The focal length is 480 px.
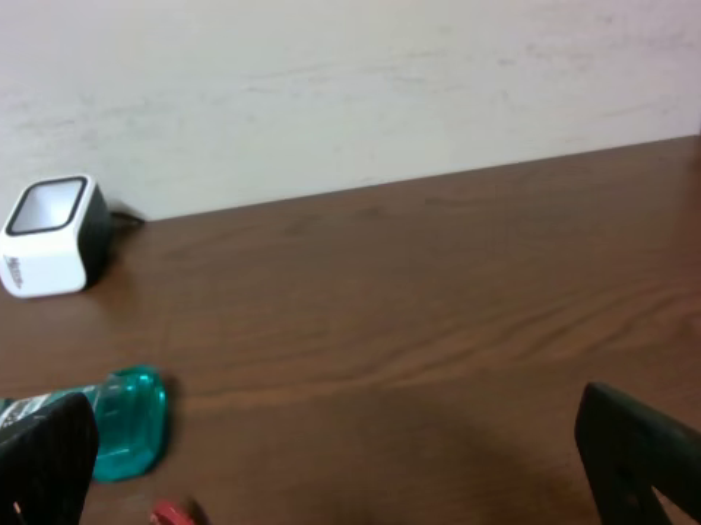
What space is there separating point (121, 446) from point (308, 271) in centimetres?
22.5

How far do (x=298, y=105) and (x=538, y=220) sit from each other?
287 millimetres

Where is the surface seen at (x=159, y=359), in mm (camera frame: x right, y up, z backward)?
(-150, -76, -366)

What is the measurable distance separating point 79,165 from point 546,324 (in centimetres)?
52.5

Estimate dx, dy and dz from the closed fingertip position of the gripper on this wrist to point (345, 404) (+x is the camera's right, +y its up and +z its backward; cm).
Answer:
(0.1, -5.8, -21.3)

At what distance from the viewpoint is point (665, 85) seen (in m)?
0.576

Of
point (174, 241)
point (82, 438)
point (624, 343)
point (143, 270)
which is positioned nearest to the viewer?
point (82, 438)

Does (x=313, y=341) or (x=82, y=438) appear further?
(x=313, y=341)

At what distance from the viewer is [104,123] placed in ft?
1.706

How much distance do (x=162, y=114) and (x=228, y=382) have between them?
33.9 centimetres

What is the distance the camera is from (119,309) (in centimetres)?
43.0

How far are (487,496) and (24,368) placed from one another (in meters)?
0.363

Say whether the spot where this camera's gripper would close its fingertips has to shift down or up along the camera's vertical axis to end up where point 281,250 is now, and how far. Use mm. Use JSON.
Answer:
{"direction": "up", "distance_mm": 47}

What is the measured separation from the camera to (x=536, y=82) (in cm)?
55.6

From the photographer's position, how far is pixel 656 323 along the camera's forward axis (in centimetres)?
33.9

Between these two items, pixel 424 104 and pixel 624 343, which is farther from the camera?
pixel 424 104

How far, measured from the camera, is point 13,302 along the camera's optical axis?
462 millimetres

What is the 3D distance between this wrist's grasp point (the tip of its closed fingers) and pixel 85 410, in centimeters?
4.7

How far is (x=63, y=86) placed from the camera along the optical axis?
495 mm

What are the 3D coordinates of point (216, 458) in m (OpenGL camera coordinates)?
(-0.081, -0.119, -0.283)

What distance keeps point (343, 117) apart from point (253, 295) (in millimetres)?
247

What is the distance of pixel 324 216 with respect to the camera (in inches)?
21.25

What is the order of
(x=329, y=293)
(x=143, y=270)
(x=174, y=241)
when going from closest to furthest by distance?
(x=329, y=293)
(x=143, y=270)
(x=174, y=241)

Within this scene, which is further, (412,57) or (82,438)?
(412,57)

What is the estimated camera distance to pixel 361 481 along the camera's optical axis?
0.260 meters

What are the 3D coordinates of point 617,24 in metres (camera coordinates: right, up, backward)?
(0.293, 0.264, -0.533)

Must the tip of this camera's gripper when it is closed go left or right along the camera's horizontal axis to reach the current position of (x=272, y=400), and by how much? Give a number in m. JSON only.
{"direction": "left", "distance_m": 0.048}
